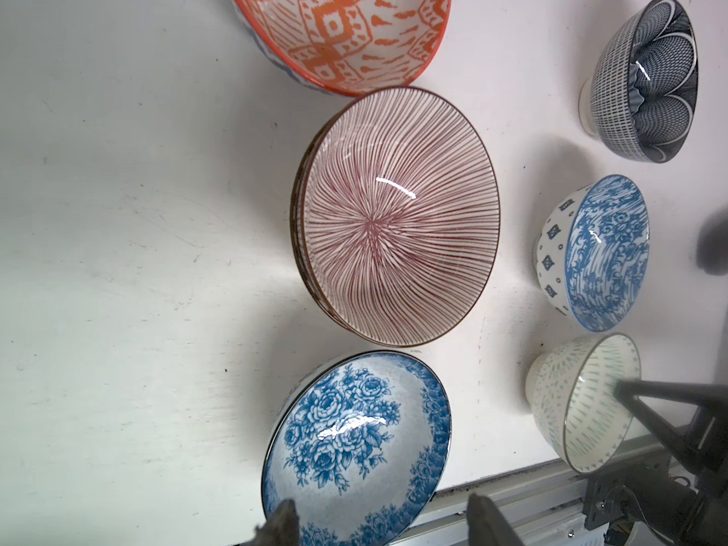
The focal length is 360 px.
**From the tips of the fingers, how far is it to the orange geometric bowl near [353, 42]?**
About 22.5 cm.

**What distance along the pointing axis separates the jaws from the white lattice bowl near [583, 422]?**
About 20.5 cm.

**Check whether the white lattice bowl near [583, 422] lies right of the TCP.**
Yes.

**What's the left-right separation from the fingertips to the blue floral bowl near [357, 456]?**
Left by 2.2 cm.

**With 5.4 cm more along my pointing direction, would I still be short of the blue floral bowl near [357, 456]?**
Yes.

